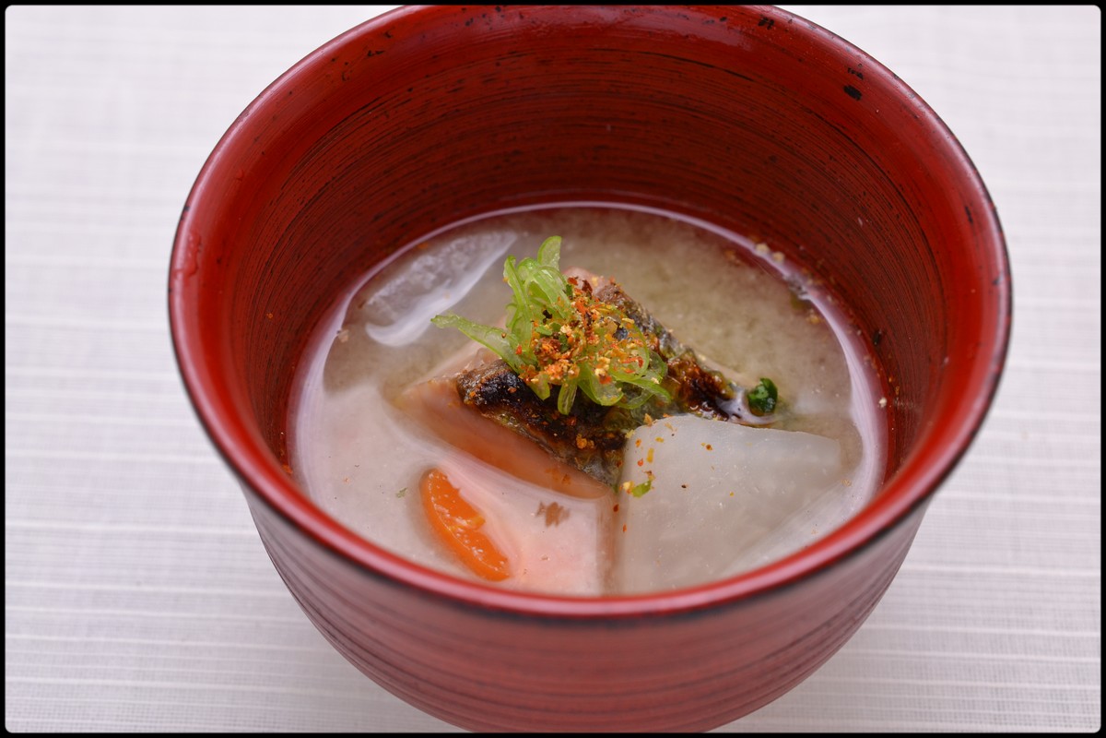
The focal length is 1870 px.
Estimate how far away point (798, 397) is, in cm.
26.3
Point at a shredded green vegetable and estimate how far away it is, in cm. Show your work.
Position in the image: (566, 338)
Edge pixels: (438, 315), (668, 399)
Span in the image = sqrt((668 - 438)**2 + (399 - 315)**2) = 245 px
True span ~ 3.2 cm
Depth = focal length * true span / span in the image = 1870 * 3.2 / 245 = 24.4 cm
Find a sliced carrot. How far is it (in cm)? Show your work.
Position in the image: (461, 528)
Edge pixels: (424, 476), (499, 580)
Span in the image = sqrt((499 - 424)**2 + (580 - 476)**2) = 128 px
True span ~ 1.7 cm
Depth = focal length * true span / span in the image = 1870 * 1.7 / 128 = 24.8 cm
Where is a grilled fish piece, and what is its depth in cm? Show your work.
Position in the image: (592, 418)
Edge pixels: (465, 405), (740, 387)
Span in the image = sqrt((740 - 465)**2 + (405 - 387)**2) = 276 px
True span ~ 3.7 cm
Depth = focal length * true span / span in the image = 1870 * 3.7 / 276 = 25.1 cm
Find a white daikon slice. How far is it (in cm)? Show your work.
Position in the image: (721, 501)
Edge pixels: (615, 528), (841, 470)
Span in the image = sqrt((841 - 615)**2 + (528 - 470)**2) = 233 px
True span ~ 3.1 cm
Depth = focal length * true span / span in the image = 1870 * 3.1 / 233 = 24.9 cm
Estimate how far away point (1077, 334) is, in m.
0.302
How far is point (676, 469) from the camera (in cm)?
24.6
